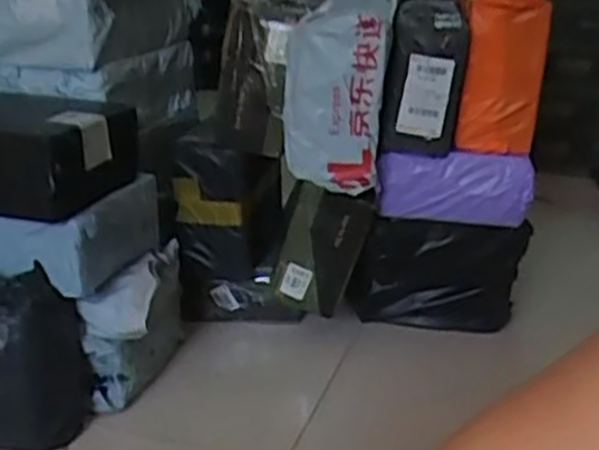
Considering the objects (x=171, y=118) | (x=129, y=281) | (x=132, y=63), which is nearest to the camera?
(x=129, y=281)

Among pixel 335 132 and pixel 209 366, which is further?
pixel 209 366

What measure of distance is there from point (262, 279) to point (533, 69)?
0.626 metres

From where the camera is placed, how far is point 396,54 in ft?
4.374

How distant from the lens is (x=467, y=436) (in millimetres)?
349

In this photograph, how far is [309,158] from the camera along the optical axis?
1.350 meters

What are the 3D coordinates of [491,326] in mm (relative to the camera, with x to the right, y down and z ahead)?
(382, 202, 1626)

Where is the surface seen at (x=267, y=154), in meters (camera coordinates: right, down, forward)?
(-0.056, -0.121, 1.405)

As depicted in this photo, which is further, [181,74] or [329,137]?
[181,74]

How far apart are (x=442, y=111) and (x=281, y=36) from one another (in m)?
0.298

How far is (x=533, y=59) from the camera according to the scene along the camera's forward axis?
139.9cm

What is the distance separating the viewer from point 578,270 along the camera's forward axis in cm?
198.8

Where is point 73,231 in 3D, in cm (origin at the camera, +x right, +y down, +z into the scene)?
(-32.8, 1.0, 117.6)

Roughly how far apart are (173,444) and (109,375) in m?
0.160

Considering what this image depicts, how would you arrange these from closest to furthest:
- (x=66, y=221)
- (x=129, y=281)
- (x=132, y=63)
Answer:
(x=66, y=221) → (x=129, y=281) → (x=132, y=63)

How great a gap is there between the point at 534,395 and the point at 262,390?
128.7 cm

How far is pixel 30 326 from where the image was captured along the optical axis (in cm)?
116.8

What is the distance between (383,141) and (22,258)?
611mm

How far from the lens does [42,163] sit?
1.090 metres

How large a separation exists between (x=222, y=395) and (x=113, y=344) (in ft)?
1.071

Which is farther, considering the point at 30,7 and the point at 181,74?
the point at 181,74

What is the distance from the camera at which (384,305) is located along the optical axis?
1587 mm

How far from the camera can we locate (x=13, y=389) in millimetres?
1194
